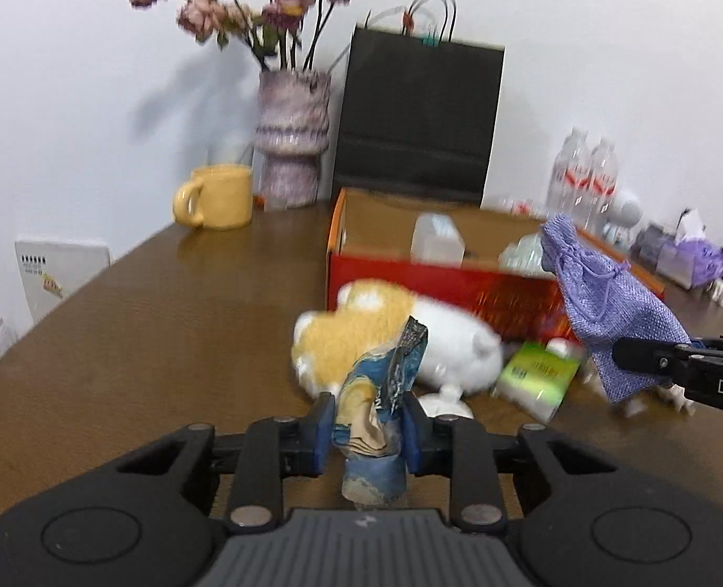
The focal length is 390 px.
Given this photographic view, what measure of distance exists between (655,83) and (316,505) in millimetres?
973

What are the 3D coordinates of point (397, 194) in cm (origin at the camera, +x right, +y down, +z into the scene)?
(5.9, -16.6, 64.1)

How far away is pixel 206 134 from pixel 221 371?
0.644 meters

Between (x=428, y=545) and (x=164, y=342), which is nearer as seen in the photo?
(x=428, y=545)

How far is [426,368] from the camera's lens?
0.249 m

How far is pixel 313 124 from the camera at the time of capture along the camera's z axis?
0.611 m

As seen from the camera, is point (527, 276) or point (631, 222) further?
point (631, 222)

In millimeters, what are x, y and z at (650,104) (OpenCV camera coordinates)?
(630, -422, 614)

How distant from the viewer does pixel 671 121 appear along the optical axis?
621 millimetres

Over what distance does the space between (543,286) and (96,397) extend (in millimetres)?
347

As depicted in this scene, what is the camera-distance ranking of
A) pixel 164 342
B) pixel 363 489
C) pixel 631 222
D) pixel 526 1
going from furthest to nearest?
pixel 631 222
pixel 526 1
pixel 164 342
pixel 363 489

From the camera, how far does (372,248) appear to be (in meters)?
0.507

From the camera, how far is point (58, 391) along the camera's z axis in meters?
0.212

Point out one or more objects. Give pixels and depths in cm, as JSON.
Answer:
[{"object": "yellow mug", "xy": [218, 197], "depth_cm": 51.9}, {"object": "green packet", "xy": [539, 373], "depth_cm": 25.9}, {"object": "crumpled blue painted-pattern packet", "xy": [378, 405], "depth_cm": 12.4}, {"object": "white container", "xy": [436, 242], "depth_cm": 38.2}]

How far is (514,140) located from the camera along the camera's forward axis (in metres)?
0.696

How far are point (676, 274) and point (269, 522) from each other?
805 mm

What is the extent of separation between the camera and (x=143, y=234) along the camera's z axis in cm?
82.8

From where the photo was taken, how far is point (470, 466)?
3.03 inches
